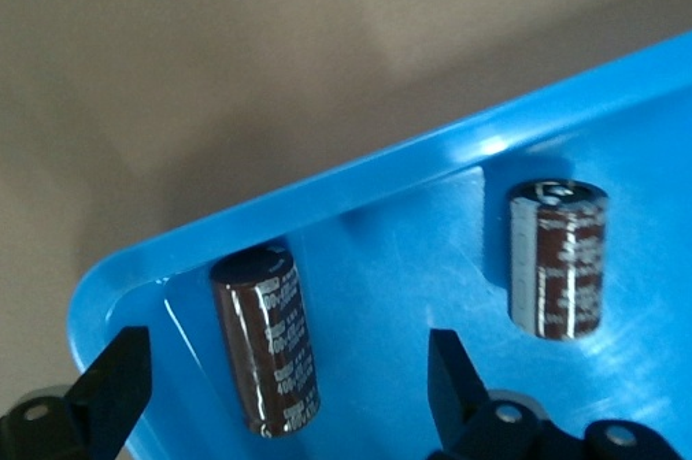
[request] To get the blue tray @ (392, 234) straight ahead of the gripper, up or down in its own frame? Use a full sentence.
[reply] To aim directly at the blue tray @ (392, 234), the end effector must shift, in its own frame, up.
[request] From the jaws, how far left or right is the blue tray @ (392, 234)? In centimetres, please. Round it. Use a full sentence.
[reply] The off-center distance of the blue tray @ (392, 234) from the gripper centerline is 4cm to the right.
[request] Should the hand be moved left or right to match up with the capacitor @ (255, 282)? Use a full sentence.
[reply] To line up with the capacitor @ (255, 282), the gripper must shift left.
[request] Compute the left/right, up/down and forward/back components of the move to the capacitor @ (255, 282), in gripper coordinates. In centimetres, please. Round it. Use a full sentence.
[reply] In the end effector's own frame, reaching the capacitor @ (255, 282) takes a move of 1cm to the left, 2cm up and 1cm forward.
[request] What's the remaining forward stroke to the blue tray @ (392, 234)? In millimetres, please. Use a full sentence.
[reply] For the fingertips to be even with the blue tray @ (392, 234), the arm must advance 32mm.
